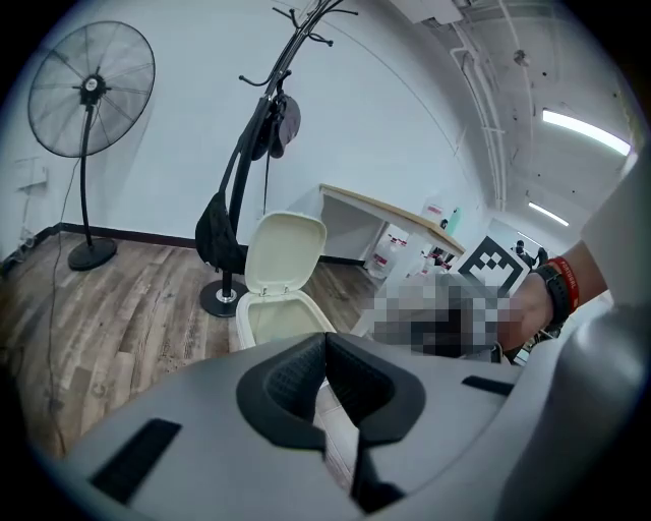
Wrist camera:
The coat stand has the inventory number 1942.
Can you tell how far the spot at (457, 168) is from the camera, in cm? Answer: The camera is 196.8cm from the spot at (457, 168).
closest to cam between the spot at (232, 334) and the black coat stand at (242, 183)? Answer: That's the black coat stand at (242, 183).
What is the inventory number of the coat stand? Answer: It is 1942.
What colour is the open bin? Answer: The open bin is cream or off-white.
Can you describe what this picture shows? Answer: A wide-angle view of a room with a wooden-look floor, showing a standing fan, a coat stand with caps and a bag, an open bin, a table and a person's arm, with a grey and black gripper in the foreground.
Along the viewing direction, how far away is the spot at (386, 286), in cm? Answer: That's 67.8cm.
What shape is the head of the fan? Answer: The head of the fan is round.
